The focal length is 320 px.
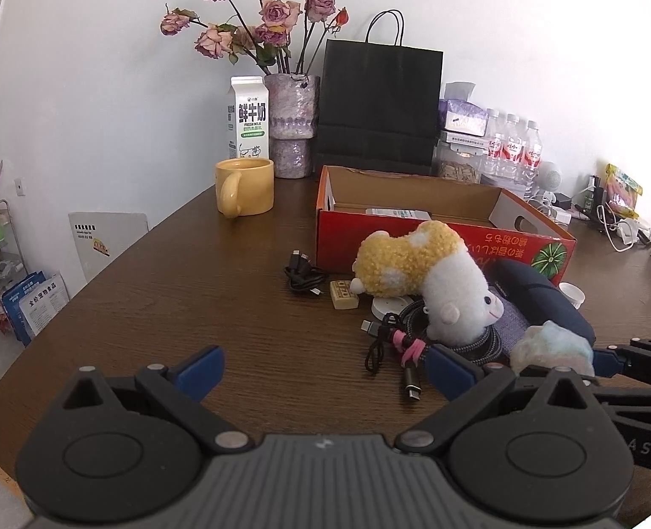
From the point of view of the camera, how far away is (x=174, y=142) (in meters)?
0.784

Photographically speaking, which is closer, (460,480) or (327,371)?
(460,480)

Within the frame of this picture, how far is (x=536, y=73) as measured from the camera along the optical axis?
0.587m

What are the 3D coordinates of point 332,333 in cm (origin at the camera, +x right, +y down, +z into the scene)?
(0.6, 5.7, 26.0)

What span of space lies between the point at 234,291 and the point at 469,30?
0.805 meters

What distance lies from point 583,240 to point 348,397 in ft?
2.208

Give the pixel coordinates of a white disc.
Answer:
[391, 304]

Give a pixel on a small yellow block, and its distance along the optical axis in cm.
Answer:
(344, 293), 29.0 cm

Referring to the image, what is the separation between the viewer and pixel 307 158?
27.43 inches

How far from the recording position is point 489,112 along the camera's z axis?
0.641 metres

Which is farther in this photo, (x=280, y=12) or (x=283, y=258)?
(x=280, y=12)

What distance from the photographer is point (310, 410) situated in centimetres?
19.2

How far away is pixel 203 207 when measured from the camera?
517 mm

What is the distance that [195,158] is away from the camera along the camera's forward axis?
802 millimetres

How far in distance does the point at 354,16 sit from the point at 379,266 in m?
0.684

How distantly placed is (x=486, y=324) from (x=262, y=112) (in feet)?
1.903

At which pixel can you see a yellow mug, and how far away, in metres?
(244, 192), 0.462 metres

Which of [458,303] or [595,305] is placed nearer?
[458,303]

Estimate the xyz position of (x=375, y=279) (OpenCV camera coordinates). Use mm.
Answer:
(43, 13, 272)

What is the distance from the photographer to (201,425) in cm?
6.1

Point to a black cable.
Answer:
(304,277)
